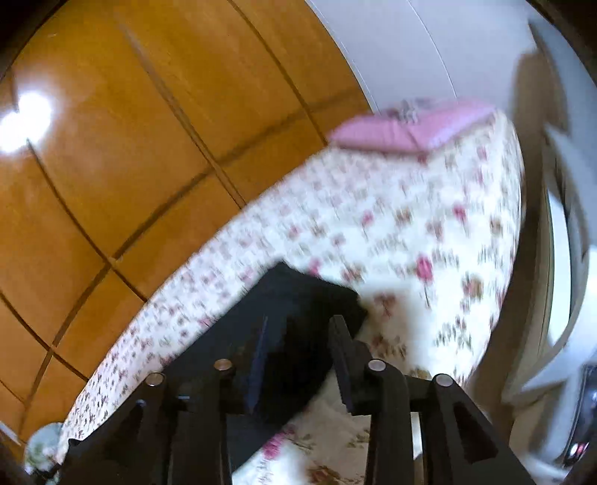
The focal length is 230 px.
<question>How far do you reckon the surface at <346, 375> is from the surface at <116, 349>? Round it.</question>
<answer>24 inches</answer>
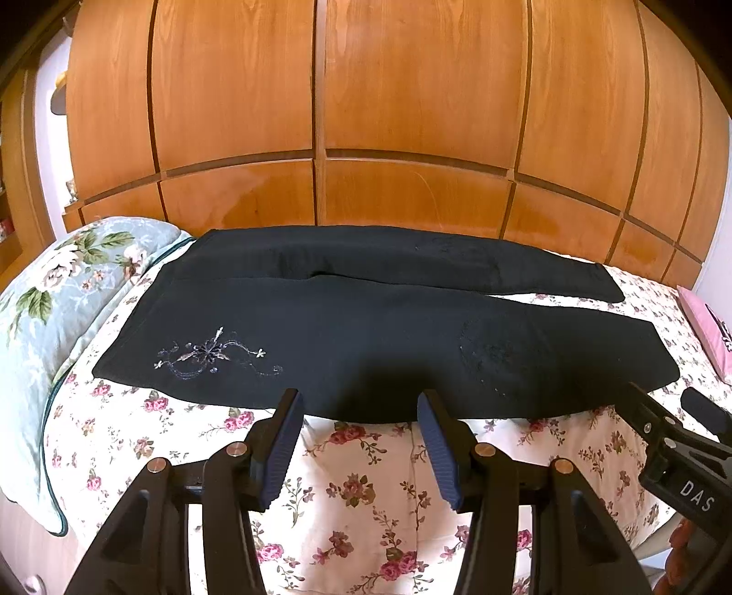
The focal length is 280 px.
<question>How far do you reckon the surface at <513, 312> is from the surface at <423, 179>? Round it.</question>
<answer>12 inches</answer>
